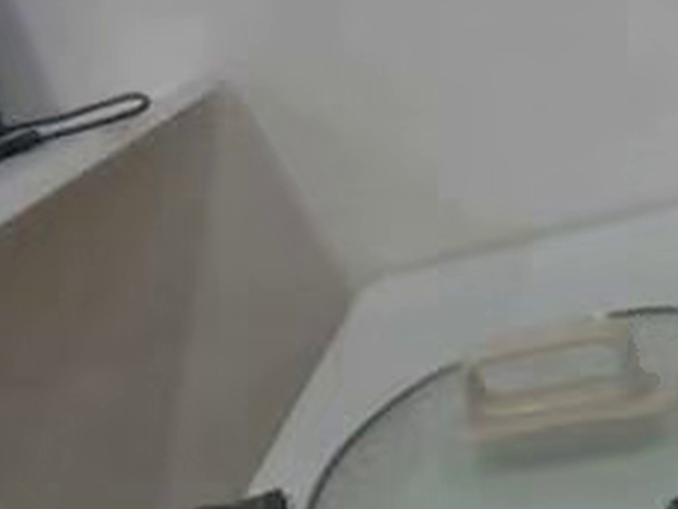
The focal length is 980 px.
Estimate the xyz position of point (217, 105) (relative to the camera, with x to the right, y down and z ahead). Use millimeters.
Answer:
(-98, -124, 829)

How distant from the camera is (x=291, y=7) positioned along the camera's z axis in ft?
2.566

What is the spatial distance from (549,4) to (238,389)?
450mm

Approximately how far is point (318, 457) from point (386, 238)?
284 millimetres

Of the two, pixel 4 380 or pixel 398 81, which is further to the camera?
pixel 4 380

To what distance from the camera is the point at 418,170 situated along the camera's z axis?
31.32 inches

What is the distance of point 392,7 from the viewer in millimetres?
758

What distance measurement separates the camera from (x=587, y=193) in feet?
2.490

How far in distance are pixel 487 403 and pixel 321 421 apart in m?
0.164

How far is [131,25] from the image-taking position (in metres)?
0.827

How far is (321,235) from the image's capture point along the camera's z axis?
2.764 feet

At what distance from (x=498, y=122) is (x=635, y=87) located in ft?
0.356

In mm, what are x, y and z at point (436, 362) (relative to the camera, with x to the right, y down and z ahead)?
(65, 71, 636)

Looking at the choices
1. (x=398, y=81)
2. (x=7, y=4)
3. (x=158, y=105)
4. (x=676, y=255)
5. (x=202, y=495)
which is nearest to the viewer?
(x=676, y=255)

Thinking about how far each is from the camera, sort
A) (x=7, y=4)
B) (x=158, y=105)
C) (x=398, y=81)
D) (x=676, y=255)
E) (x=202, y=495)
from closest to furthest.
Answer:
(x=676, y=255), (x=158, y=105), (x=398, y=81), (x=7, y=4), (x=202, y=495)

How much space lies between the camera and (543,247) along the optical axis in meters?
0.743

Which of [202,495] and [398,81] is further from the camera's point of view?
[202,495]

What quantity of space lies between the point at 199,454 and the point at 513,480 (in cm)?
53.8

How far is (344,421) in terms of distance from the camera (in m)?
0.607

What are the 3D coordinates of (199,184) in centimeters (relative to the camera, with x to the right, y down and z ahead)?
(-11.7, -5.9, 86.0)

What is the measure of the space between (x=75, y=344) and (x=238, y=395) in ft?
0.544

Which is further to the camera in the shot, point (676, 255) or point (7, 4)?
point (7, 4)

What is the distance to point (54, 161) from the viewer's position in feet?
1.996
